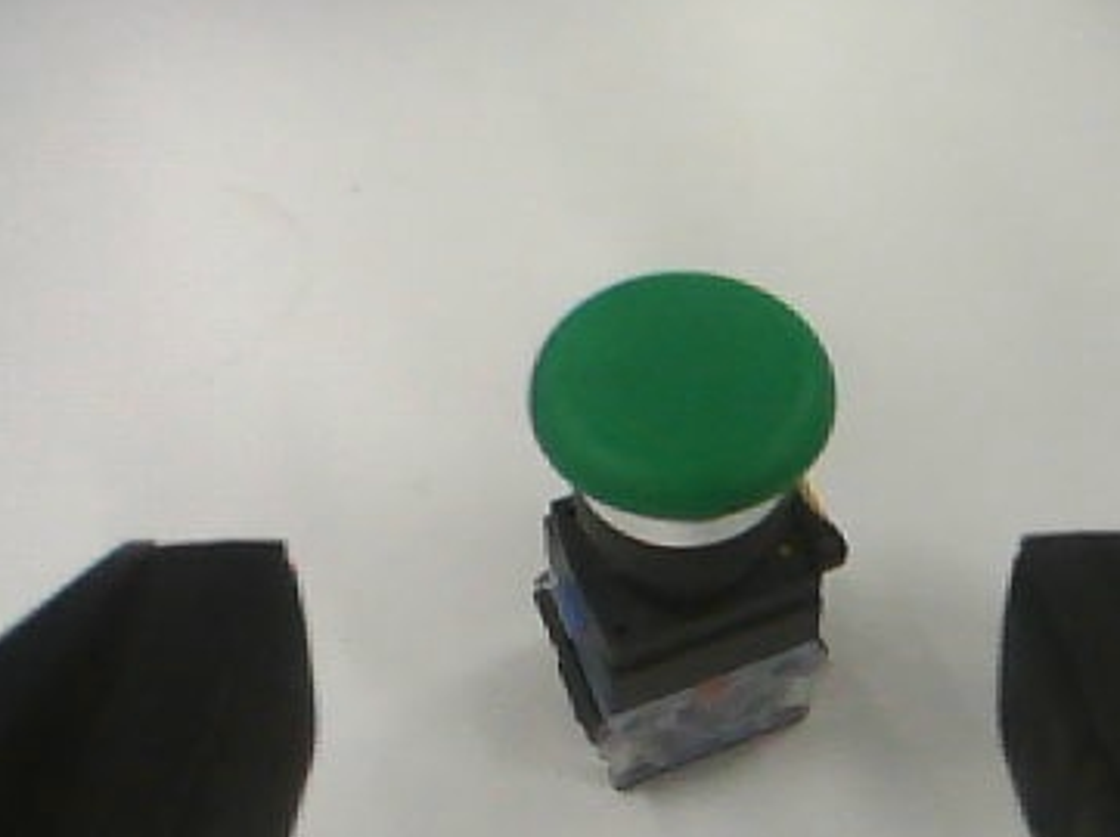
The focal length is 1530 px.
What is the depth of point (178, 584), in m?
0.10
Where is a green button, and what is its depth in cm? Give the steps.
Location: (680, 401)
Edges: (532, 396), (833, 396)
Apparent size = 833 - 532 = 301 px
Actual size ~ 3.7 cm
Depth = focal length * actual size / apparent size = 1530 * 3.7 / 301 = 18.8 cm
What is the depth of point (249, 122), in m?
0.34
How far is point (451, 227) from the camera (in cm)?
31.5
